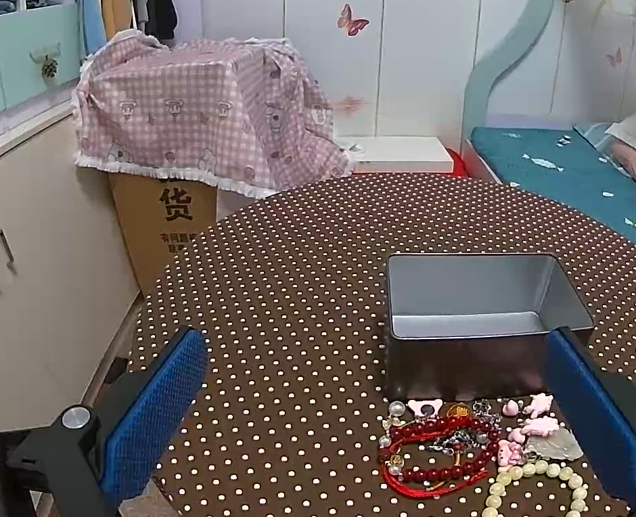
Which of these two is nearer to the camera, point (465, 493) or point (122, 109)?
point (465, 493)

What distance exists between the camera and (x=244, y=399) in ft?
0.955

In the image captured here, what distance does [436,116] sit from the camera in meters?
1.622

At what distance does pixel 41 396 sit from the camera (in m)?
0.827

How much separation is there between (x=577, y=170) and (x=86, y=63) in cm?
162.8

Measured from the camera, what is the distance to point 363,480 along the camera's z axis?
0.764 feet

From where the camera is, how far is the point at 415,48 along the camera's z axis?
1.468m

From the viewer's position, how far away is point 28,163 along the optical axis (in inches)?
30.68

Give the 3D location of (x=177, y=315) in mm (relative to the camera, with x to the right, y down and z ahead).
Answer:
(-130, 54, 368)

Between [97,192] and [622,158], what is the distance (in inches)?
71.06

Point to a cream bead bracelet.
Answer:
[534,511]

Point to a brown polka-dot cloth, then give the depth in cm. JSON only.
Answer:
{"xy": [273, 305], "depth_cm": 37.7}

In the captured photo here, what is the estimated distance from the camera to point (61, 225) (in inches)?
36.47

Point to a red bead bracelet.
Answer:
(436,454)

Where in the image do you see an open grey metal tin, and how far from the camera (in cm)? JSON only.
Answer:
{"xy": [483, 319], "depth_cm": 33.9}

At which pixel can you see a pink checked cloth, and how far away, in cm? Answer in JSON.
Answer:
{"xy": [199, 122], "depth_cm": 98.2}

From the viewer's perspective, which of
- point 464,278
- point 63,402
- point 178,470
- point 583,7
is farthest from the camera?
point 583,7

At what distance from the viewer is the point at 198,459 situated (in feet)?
0.811

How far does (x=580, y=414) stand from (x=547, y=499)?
0.185 m

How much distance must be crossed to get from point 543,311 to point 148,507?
98.4 centimetres

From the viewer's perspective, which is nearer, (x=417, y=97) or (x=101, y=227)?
(x=101, y=227)

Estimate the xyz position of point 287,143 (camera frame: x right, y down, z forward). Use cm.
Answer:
(-10.9, -38.6, 137.5)
